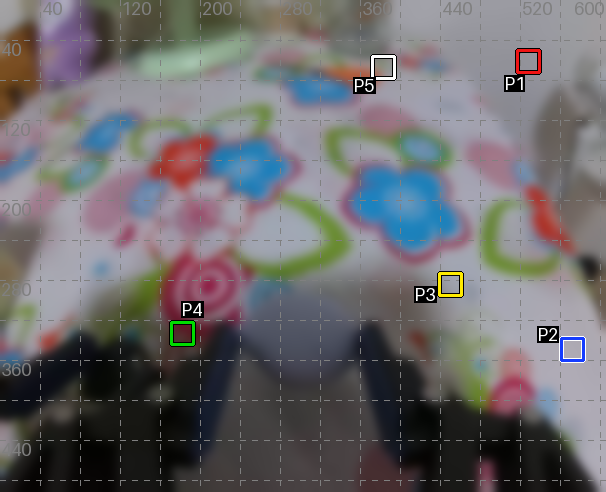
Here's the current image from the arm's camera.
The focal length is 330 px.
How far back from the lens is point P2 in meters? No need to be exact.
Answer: I'd estimate 0.13 meters.
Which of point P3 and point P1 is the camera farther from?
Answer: Point P1 is farther.
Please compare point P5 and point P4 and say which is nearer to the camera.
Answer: Point P4 is closest.
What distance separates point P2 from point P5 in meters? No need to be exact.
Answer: Best guess: 0.34 meters.
